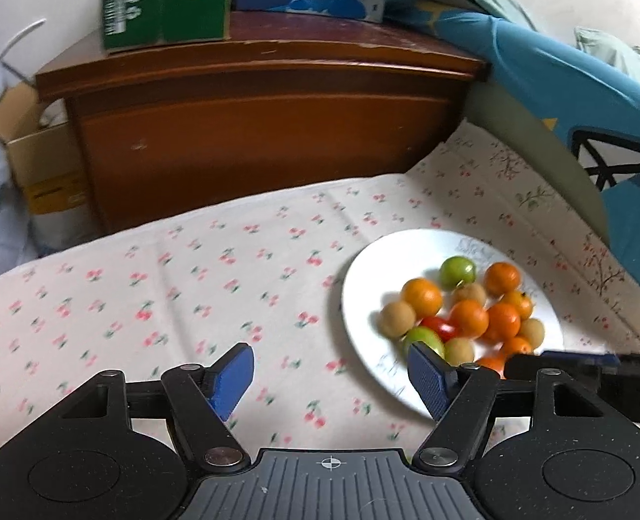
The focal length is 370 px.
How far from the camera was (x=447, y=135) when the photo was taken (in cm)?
44.4

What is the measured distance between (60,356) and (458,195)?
0.436 meters

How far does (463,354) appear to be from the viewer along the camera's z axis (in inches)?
9.59

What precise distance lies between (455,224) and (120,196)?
0.373 meters

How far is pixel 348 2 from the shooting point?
45.8 cm

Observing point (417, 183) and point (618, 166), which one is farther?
point (417, 183)

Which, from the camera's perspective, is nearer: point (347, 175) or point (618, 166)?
point (618, 166)

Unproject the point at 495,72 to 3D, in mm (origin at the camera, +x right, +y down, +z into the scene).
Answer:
(209, -226, 365)

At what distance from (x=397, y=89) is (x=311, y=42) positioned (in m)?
0.124

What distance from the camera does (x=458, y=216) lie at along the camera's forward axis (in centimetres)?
40.6

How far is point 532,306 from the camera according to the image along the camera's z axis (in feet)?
0.928

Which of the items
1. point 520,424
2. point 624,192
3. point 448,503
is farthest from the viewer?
point 624,192

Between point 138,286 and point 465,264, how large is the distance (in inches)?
11.05

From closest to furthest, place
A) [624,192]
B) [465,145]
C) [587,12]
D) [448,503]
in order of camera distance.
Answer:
1. [448,503]
2. [624,192]
3. [465,145]
4. [587,12]

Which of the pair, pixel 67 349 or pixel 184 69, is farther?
pixel 184 69

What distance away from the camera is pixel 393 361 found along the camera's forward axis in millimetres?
251

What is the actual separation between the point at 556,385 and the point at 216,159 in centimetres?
36.4

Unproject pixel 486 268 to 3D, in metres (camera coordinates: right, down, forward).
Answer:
(0.164, 0.009, 0.337)

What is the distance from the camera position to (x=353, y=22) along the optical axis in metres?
0.454

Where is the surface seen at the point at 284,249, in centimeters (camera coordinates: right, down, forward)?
(-3.2, -0.9, 33.1)

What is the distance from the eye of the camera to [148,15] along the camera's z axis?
233 millimetres

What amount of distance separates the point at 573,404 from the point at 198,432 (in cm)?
8.7

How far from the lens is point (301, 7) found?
0.471m
